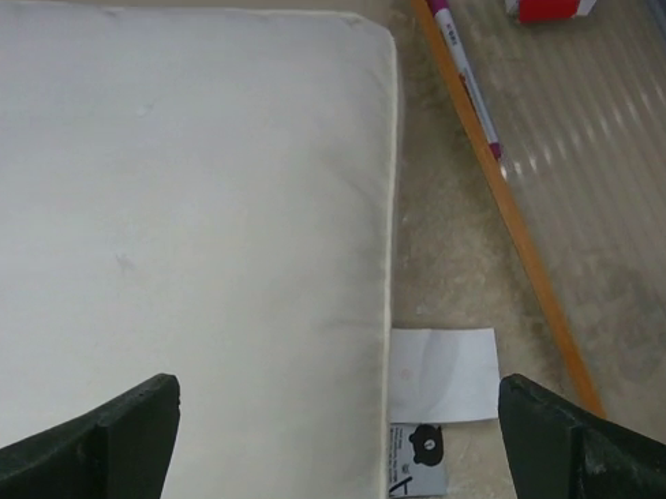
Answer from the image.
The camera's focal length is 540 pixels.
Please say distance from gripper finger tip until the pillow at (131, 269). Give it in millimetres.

114 millimeters.

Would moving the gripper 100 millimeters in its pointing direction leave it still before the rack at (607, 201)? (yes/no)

Yes.

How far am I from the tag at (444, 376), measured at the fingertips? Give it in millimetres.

153 millimeters.

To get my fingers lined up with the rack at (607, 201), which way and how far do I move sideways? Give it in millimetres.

Right: 162 millimeters.

